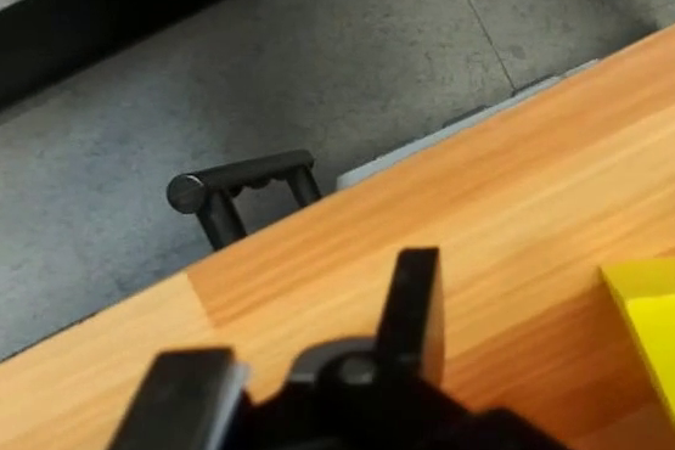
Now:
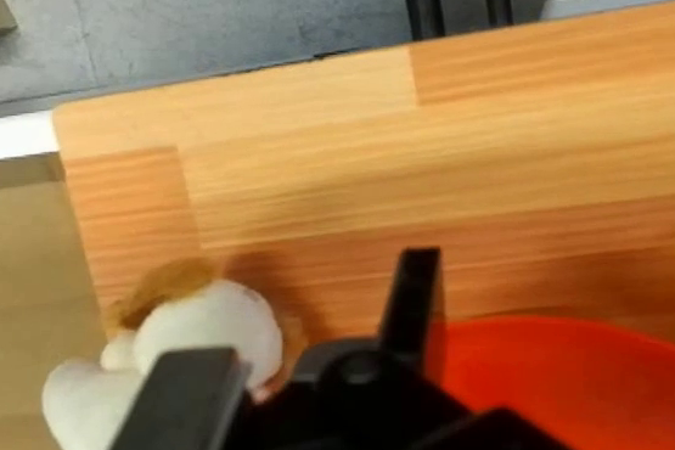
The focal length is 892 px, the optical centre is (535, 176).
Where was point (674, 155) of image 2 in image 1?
[490, 291]
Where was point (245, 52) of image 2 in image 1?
[61, 326]
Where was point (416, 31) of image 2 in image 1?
[218, 248]
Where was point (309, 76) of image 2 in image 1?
[83, 338]
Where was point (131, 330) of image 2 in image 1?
out of view
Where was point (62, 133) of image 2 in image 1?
out of view
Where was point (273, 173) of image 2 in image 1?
out of view
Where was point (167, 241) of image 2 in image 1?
out of view
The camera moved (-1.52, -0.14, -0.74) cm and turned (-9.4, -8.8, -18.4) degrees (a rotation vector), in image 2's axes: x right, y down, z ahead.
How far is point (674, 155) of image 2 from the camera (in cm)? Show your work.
Same point in image 1: (490, 291)
Lens distortion: small
Corrected for the turn = (490, 291) rotated by (9.4, 8.8, 18.4) degrees = (615, 148)
Disparity in x = 615 - 674 = -59 px
Pixels from centre = 615 - 535 = 80 px
Depth = (focal length * move right - pixels from centre * move ahead) / disparity = (892 * (-1.52) - 80 * (-0.74)) / (-59) = (-1355.84 - (-59.2)) / (-59) = -1296.64 / (-59) = 22.0 cm
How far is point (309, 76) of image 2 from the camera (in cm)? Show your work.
Same point in image 1: (83, 338)
Lens distortion: small
Corrected for the turn = (83, 338) rotated by (9.4, 8.8, 18.4) degrees = (240, 67)
Disparity in x = 240 - 309 = -69 px
Pixels from centre = 240 - 535 = -295 px
Depth = (focal length * move right - pixels from centre * move ahead) / disparity = (892 * (-1.52) - (-295) * (-0.74)) / (-69) = (-1355.84 - 218.3) / (-69) = -1574.14 / (-69) = 22.8 cm
